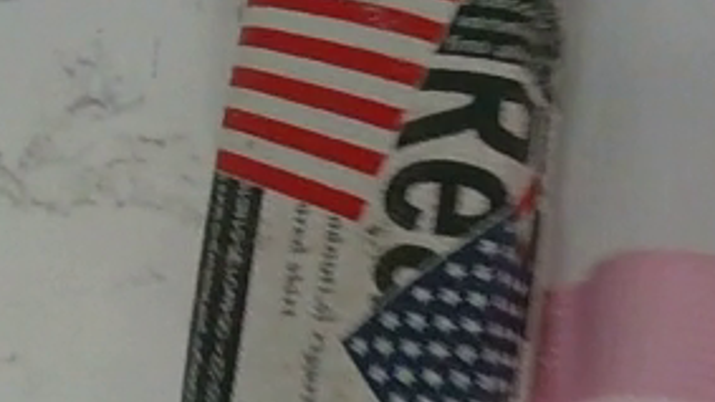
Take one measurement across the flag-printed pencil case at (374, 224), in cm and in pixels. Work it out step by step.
Physical size ~ 6.0 cm
Edges: (208, 205), (537, 244)
Apparent size = sqrt((537 - 208)**2 + (244 - 205)**2) = 331 px
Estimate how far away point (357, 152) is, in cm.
16.4
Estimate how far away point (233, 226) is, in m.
0.178
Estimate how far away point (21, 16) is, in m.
0.239
